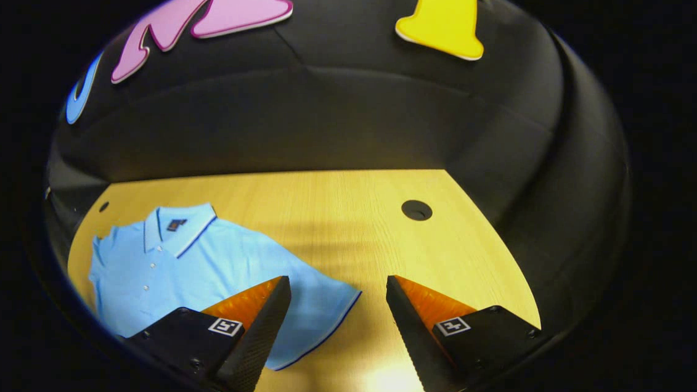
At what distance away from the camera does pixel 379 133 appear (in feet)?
1.108

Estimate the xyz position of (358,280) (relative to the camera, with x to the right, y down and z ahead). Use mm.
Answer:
(13, 114, 215)

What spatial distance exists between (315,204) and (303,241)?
8.9cm

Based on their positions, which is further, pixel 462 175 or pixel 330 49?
pixel 462 175

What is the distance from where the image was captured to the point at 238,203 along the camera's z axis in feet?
1.053

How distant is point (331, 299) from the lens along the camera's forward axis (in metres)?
0.192

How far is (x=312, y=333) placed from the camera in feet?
0.507

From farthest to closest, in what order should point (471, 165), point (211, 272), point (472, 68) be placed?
point (471, 165), point (472, 68), point (211, 272)

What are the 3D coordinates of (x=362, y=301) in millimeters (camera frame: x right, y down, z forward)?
(17, 133, 192)

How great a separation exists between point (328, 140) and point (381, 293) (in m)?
0.288

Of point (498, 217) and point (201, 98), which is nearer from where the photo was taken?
point (201, 98)

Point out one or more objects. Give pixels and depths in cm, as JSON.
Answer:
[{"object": "shirt", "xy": [201, 267], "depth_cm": 19.7}, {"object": "table", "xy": [344, 212], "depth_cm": 31.6}]

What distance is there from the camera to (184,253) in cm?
21.0

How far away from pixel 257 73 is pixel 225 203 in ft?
0.864

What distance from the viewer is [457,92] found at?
0.879 feet

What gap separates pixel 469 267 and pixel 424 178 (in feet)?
0.800

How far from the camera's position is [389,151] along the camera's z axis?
38.2cm

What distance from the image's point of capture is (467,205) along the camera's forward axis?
336 millimetres
